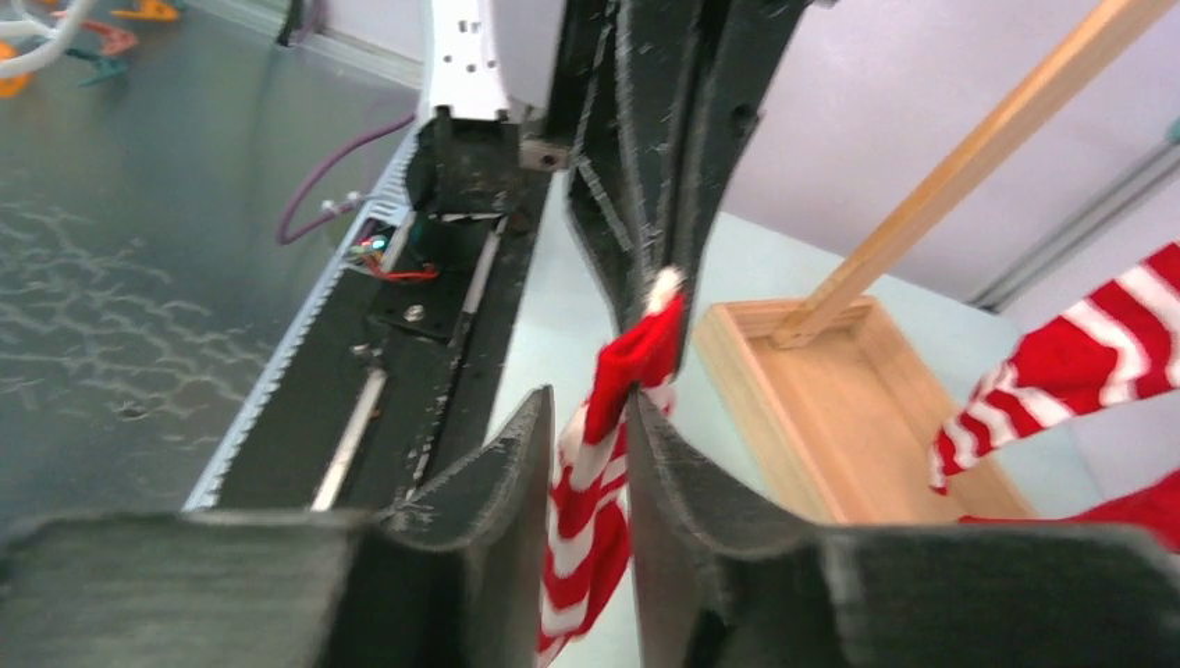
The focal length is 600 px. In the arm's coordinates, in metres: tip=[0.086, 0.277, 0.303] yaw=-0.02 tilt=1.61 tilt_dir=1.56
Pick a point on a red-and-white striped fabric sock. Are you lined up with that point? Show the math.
Red-and-white striped fabric sock: at (1095, 362)
Going straight down, the gripper lands at: (427, 665)
Gap right in the picture ≈ 0.312 m
Gap up in the picture ≈ 0.120 m
Picture right, in the arm's axes = (cos(yaw), sin(yaw)) = (cos(-0.02), sin(-0.02)) = (1.000, -0.020)
Picture up, in the arm's axes = (-sin(yaw), cos(yaw)) = (0.020, 1.000)
Move = gap right × picture right + gap up × picture up = 0.312 × (1.000, -0.020) + 0.120 × (0.020, 1.000) = (0.314, 0.114) m
Target = tip + move = (0.086, 0.277) + (0.314, 0.114) = (0.400, 0.391) m
Length of the move = √(0.314² + 0.114²) = 0.334 m
Lined up (within 0.02 m)? 0.334 ≥ 0.02, so no
